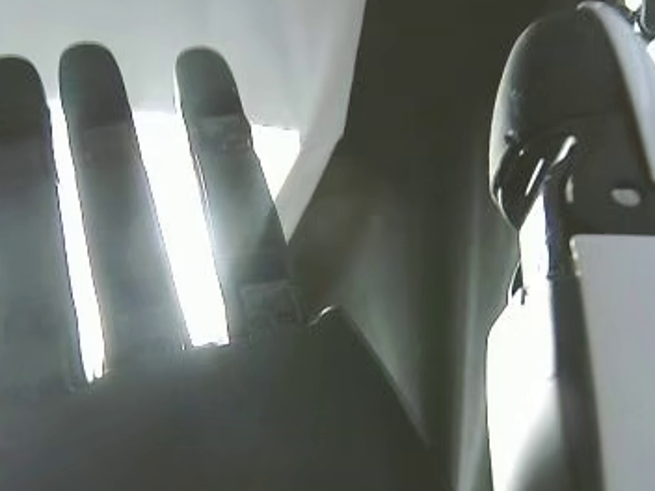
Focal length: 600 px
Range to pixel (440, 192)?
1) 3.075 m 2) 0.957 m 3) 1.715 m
2) 0.957 m
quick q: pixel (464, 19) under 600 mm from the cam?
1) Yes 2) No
2) No
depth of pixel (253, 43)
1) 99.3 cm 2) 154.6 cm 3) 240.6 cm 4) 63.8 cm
4) 63.8 cm
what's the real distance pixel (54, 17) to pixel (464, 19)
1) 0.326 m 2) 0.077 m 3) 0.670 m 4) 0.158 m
3) 0.670 m
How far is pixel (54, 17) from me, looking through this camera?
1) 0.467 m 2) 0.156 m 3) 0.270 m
1) 0.467 m
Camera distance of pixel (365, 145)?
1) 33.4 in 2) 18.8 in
1) 33.4 in
